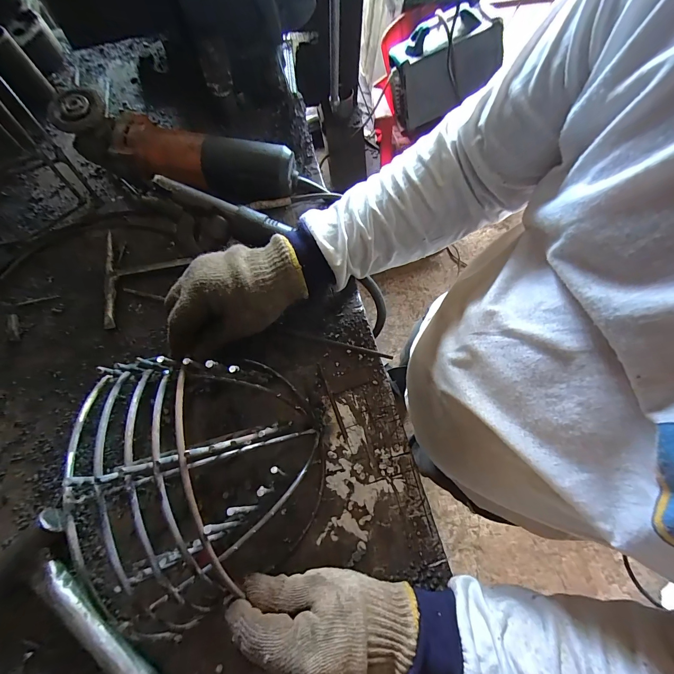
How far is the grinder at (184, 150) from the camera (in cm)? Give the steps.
Opposite edges: (48, 113), (295, 185)
Real span ≈ 32.0 cm
Span in pixels = √((295 - 48)² + (185 - 113)²) = 257 px
Focal length ≈ 320 px
Distance from the camera = focal length · real span / span in pixels = 320 · 32.0 / 257 = 39.8 cm
